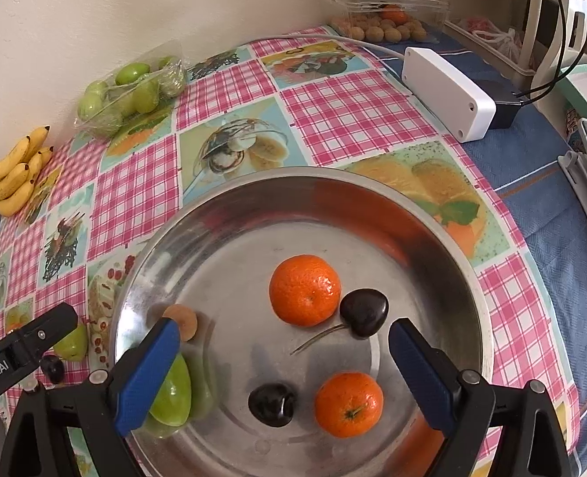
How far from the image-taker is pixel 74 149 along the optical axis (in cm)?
33.5

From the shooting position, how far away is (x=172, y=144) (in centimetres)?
26.1

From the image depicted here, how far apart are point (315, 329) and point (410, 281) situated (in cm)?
6.5

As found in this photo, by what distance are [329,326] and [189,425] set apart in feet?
0.385

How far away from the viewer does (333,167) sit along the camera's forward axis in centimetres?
20.8

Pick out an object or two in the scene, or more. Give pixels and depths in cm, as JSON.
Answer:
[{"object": "steel tray", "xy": [238, 207], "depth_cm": 18.2}]

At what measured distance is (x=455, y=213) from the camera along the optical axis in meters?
0.173

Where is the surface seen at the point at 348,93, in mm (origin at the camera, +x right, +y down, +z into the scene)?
(59, -151, 249)

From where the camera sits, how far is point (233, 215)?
185 mm

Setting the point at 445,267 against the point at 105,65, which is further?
the point at 105,65

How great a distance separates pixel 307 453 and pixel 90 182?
1.205 feet

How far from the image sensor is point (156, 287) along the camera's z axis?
17.0 cm

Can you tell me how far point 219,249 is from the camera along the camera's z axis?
18.8 centimetres

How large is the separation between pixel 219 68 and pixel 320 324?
37.0 centimetres

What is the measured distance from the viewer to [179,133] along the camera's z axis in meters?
0.266

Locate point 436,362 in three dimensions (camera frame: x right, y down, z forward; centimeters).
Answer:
(4.9, 4.2, 7.5)

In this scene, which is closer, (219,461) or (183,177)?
(219,461)

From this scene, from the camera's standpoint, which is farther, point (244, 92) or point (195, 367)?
point (244, 92)
